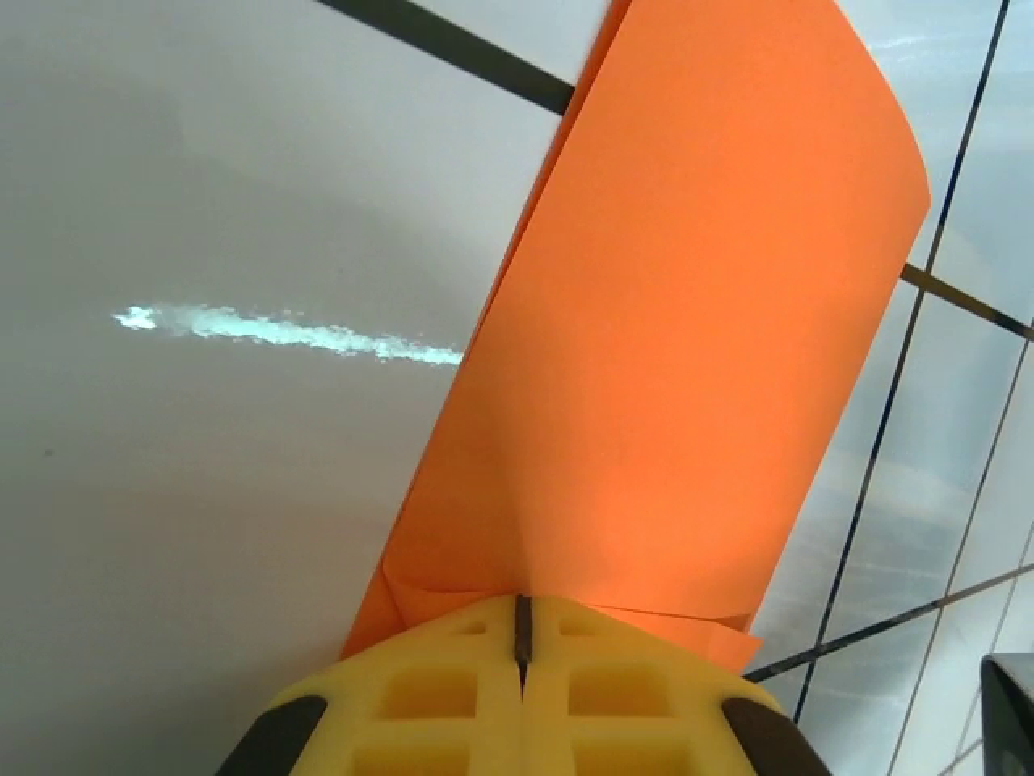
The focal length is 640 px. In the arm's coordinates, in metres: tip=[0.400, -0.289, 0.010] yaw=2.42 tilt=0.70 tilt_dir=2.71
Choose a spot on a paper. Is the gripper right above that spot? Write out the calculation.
Paper: at (695, 324)
Where the gripper would land: (514, 618)
Error right in the image ≈ 0.036 m
Error up in the image ≈ 0.041 m
Image right, in the arm's axes = (cos(yaw), sin(yaw)) = (cos(2.42), sin(2.42)) = (-0.751, 0.661)
Image up, in the arm's axes = (-sin(yaw), cos(yaw)) = (-0.661, -0.751)
Move = error right · image right + error up · image up = 0.036 · (-0.751, 0.661) + 0.041 · (-0.661, -0.751) = (-0.054, -0.007) m
Goal = tip + move = (0.400, -0.289) + (-0.054, -0.007) = (0.346, -0.296) m
Distance to move = √((-0.054)² + (-0.007)²) = 0.054 m
Lined up (within 0.02 m)? 0.054 ≥ 0.02, so no
